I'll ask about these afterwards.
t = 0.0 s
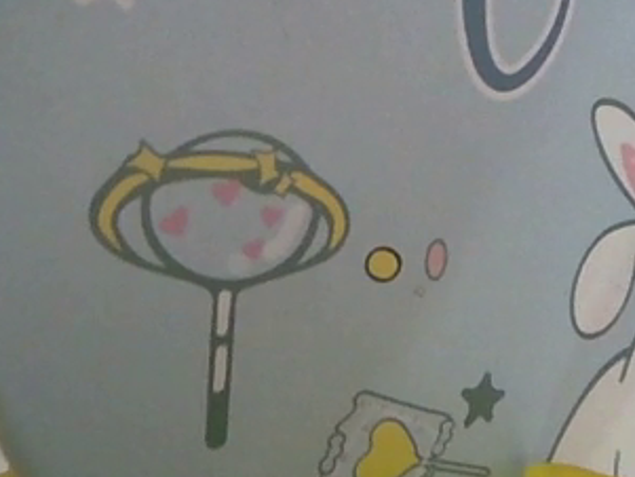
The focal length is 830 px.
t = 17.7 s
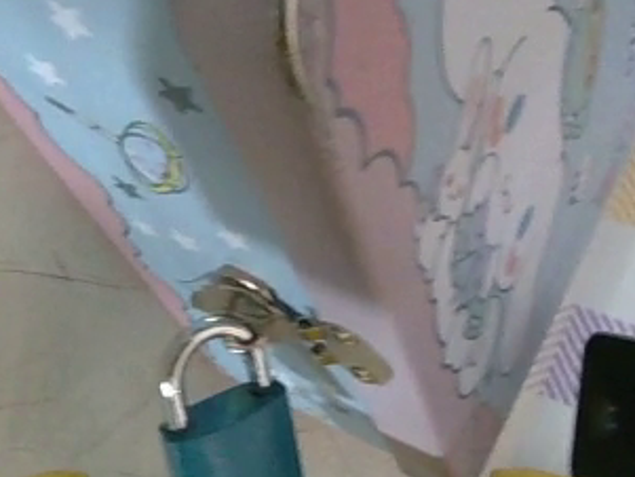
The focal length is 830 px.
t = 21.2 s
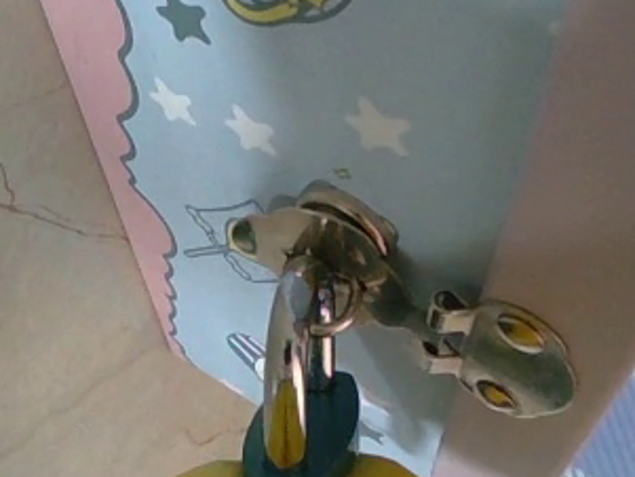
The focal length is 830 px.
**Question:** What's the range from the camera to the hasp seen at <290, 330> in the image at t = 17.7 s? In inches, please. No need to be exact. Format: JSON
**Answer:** {"value_in": 5}

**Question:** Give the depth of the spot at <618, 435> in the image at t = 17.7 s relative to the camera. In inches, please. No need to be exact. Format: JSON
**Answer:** {"value_in": 8}

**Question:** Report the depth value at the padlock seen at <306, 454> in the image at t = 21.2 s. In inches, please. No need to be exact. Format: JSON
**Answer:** {"value_in": 3}

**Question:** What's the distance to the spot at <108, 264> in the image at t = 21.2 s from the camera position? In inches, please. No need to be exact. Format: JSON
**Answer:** {"value_in": 5}

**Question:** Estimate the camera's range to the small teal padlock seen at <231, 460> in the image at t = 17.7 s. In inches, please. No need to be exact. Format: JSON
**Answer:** {"value_in": 6}

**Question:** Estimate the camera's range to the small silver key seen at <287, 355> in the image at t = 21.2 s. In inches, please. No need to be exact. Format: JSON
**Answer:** {"value_in": 3}

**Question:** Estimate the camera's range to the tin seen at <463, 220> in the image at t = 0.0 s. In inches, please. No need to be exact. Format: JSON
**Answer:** {"value_in": 3}

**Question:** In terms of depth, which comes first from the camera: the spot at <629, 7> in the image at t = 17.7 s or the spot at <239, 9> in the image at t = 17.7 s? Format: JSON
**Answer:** {"value": "spot at <239, 9> in the image at t = 17.7 s"}

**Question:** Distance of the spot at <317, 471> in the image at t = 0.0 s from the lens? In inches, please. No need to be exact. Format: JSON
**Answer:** {"value_in": 3}

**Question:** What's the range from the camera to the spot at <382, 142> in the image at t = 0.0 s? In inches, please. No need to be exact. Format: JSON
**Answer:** {"value_in": 3}

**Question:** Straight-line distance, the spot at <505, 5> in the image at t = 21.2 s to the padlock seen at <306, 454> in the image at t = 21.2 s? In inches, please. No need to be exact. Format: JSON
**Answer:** {"value_in": 2}

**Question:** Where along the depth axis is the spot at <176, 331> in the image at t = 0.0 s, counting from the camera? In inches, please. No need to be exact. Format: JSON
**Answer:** {"value_in": 3}

